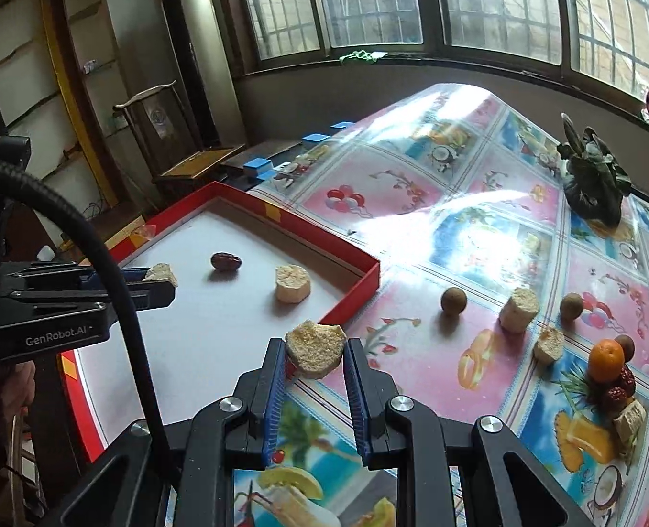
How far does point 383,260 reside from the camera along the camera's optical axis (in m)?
0.271

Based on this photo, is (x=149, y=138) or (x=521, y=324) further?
(x=149, y=138)

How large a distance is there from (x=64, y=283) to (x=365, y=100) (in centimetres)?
148.2

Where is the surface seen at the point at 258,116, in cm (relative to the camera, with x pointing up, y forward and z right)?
(100.2, 179.5, -43.3)

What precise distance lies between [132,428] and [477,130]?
0.511 meters

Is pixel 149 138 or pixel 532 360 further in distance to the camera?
pixel 149 138

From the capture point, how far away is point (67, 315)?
91 millimetres

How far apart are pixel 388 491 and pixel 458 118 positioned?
0.486m

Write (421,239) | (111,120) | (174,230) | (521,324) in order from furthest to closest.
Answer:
1. (111,120)
2. (174,230)
3. (421,239)
4. (521,324)

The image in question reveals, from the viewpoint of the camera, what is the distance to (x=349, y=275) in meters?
0.255

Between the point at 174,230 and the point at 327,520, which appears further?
the point at 174,230

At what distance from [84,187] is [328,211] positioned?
1.980 metres

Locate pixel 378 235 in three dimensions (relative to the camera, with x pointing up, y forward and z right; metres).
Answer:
(0.029, 0.302, 0.055)

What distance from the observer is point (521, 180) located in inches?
13.65

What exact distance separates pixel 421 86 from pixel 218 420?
1.407m

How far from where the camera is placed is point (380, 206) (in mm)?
335

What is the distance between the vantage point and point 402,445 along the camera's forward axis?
0.065 m

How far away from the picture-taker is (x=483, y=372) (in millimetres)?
173

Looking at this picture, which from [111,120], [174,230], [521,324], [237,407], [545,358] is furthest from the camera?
[111,120]

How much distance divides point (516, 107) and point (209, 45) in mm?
1714

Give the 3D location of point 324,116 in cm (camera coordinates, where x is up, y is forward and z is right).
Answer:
(82.7, 151.7, 1.0)

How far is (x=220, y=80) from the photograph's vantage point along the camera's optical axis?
1543 mm

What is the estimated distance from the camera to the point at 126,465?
4.8 centimetres
